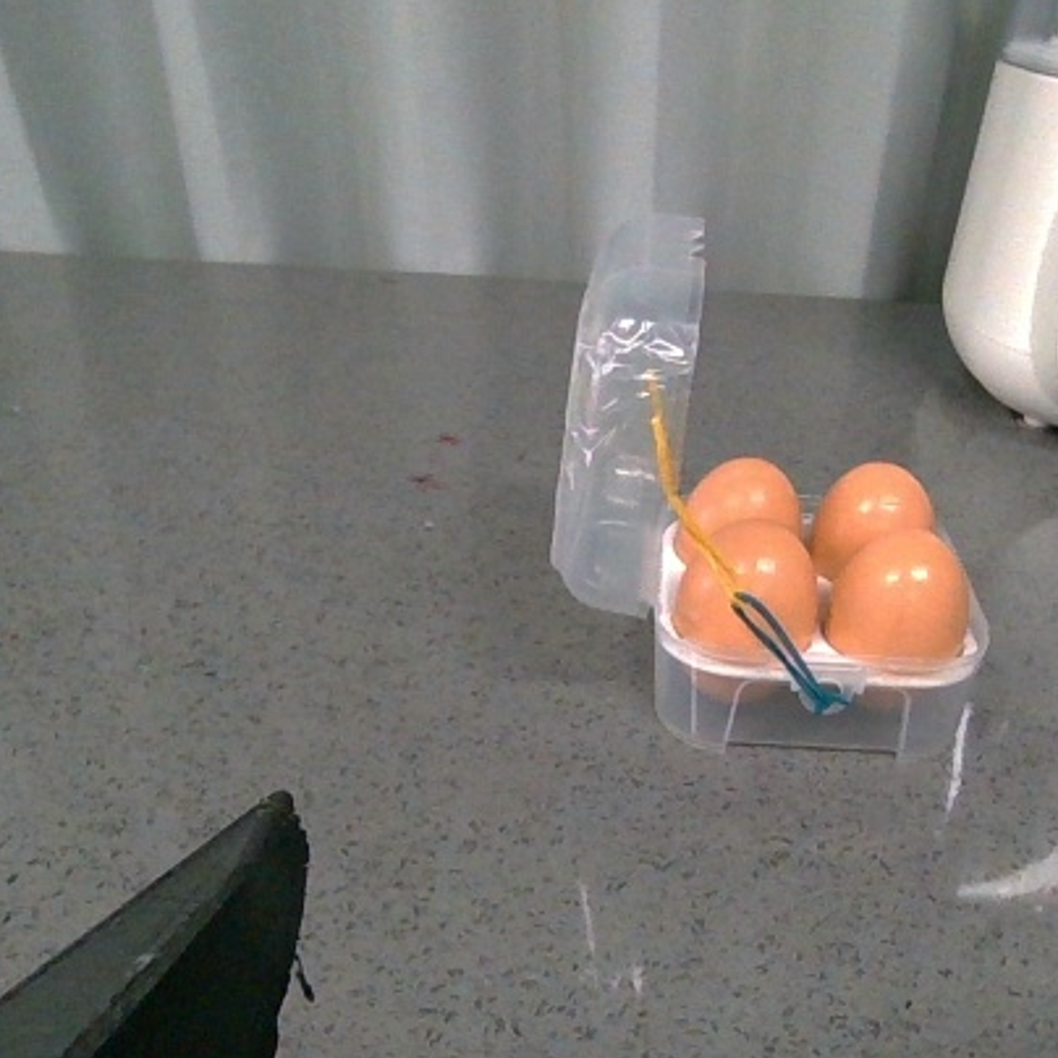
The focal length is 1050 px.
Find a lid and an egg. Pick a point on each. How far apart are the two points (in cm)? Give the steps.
Lid: at (635, 333), depth ≈ 26.0 cm
Egg: at (896, 611), depth ≈ 30.1 cm
Gap across the image ≈ 10.2 cm
Depth gap = 30.1 - 26.0 = 4.1 cm
Total distance = √(gap across the image² + depth gap²) = √(10.2² + 4.1²) = 11.0 cm
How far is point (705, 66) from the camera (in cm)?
68.2
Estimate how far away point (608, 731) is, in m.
0.323
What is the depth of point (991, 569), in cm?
42.5
